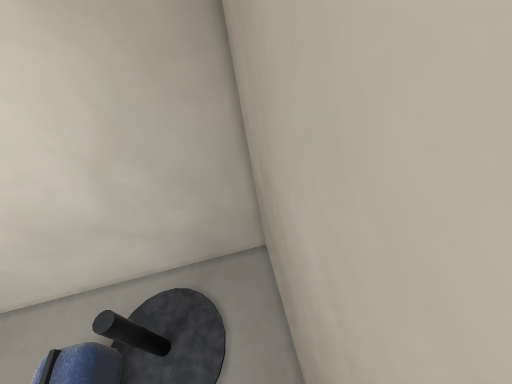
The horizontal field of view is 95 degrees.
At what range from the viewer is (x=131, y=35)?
0.533 meters

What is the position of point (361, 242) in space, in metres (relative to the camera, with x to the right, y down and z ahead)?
(0.058, 0.028, 0.129)

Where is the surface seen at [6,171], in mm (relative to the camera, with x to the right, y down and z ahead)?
(-740, -61, 697)

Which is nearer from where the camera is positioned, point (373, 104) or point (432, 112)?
point (432, 112)

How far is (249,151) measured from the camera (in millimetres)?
819

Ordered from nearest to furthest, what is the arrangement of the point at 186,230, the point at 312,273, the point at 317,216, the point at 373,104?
the point at 373,104 < the point at 317,216 < the point at 312,273 < the point at 186,230

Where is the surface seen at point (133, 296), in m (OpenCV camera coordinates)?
(-0.630, 0.538, 1.209)

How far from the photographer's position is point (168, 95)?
642mm

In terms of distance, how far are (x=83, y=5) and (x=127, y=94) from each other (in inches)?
7.34

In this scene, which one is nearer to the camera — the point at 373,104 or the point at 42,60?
the point at 373,104

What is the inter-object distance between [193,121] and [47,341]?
4.216ft

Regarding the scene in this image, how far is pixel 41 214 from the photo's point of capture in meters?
0.837

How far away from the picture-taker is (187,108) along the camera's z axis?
2.227 ft

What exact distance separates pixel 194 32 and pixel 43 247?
1.022 m

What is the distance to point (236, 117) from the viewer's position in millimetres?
732

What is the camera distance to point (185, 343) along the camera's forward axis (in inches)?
39.59

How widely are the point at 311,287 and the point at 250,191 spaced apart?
2.288 ft

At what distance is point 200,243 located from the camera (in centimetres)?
117.4

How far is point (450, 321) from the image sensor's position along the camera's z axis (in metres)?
0.078

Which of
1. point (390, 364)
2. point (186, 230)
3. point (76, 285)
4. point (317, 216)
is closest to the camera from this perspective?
point (390, 364)

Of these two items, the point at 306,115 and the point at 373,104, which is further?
the point at 306,115

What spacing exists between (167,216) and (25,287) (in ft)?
2.705
